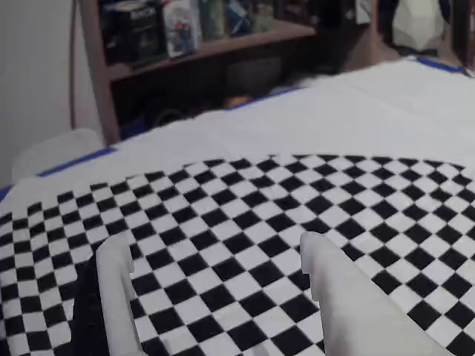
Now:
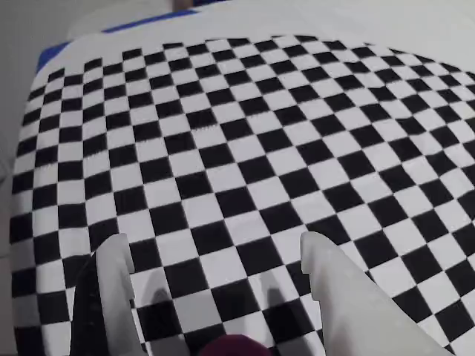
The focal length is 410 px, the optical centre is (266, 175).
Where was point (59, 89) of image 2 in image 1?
[9, 232]
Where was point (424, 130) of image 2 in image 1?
[328, 228]
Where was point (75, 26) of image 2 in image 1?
[18, 162]
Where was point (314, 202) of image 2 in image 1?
[229, 312]
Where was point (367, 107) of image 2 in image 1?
[272, 218]
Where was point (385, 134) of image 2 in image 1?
[290, 241]
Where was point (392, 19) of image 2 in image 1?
[297, 123]
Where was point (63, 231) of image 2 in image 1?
[32, 353]
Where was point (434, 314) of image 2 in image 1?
out of view
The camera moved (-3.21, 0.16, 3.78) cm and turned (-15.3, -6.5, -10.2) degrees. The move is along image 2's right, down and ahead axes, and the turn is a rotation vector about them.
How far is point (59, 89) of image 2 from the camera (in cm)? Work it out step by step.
Same point in image 1: (9, 232)
Lens distortion: too large to triangulate
Depth ≈ 33.1 cm
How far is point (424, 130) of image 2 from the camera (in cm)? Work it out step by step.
Same point in image 1: (328, 228)
Lens distortion: too large to triangulate
Depth ≈ 28.6 cm
